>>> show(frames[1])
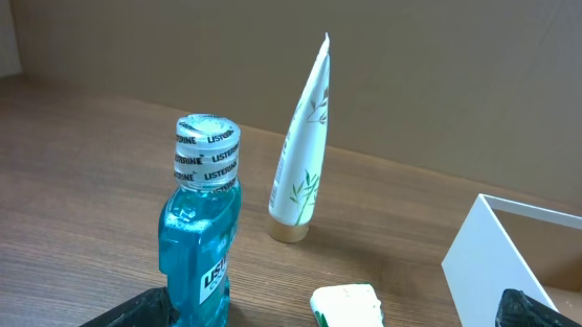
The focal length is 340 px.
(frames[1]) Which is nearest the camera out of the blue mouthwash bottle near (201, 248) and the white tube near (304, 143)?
blue mouthwash bottle

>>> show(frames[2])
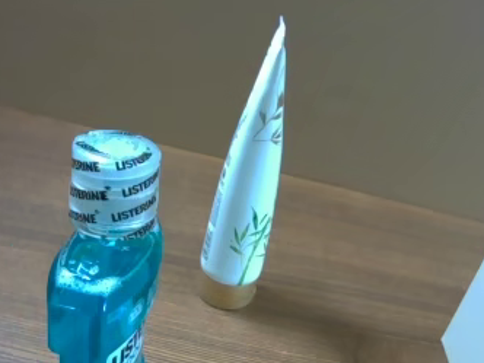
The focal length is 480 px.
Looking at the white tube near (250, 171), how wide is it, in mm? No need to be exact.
39

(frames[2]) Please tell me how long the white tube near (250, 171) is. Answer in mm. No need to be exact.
198

